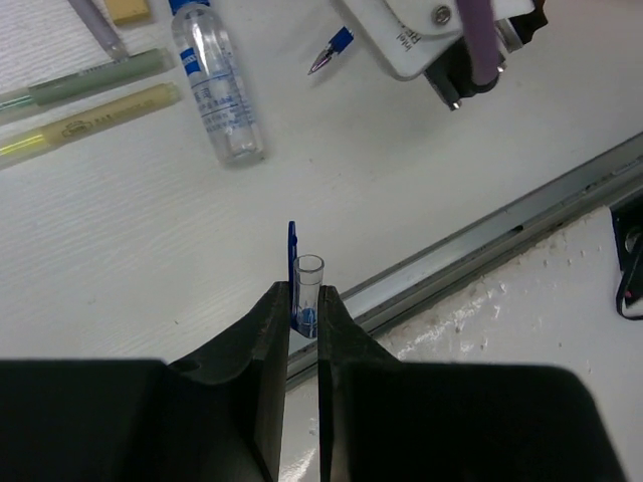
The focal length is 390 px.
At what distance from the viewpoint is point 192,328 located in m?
0.284

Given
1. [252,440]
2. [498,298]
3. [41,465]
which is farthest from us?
[498,298]

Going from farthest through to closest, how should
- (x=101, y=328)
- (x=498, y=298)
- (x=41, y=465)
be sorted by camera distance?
1. (x=498, y=298)
2. (x=101, y=328)
3. (x=41, y=465)

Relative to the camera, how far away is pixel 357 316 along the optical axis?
0.333 meters

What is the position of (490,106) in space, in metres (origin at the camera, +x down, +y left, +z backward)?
(-0.115, -0.143, -0.321)

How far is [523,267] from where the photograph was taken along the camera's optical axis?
367 mm

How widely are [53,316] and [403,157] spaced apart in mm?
272

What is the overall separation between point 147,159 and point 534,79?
1.036 ft

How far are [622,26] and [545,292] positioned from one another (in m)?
0.247

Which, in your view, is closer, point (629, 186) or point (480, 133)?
point (480, 133)

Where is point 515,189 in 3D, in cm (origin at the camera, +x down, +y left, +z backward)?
(-5.1, -17.6, -34.7)

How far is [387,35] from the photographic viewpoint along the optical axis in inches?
4.59

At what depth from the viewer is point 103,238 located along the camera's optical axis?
0.254 m

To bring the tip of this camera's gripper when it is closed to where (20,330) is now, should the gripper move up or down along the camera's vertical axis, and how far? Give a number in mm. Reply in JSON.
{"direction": "down", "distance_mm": 37}

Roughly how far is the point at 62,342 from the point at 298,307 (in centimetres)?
20.2

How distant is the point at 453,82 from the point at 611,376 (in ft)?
1.543

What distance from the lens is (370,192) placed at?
30.4 cm

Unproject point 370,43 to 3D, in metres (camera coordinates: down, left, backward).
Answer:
(-0.063, -0.016, -0.121)

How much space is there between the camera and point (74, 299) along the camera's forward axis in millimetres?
256

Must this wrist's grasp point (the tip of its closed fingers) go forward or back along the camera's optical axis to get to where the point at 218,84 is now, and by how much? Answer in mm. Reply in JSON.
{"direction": "forward", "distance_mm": 81}

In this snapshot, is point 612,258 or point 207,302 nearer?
point 207,302

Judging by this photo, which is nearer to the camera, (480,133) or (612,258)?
(480,133)

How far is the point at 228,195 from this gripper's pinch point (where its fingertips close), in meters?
0.145

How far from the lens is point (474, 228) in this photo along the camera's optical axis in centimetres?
34.5

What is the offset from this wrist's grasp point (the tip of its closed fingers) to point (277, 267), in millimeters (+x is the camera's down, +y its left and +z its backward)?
(-2, 24, -145)

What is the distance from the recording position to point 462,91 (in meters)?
0.125

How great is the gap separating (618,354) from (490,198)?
26.4cm
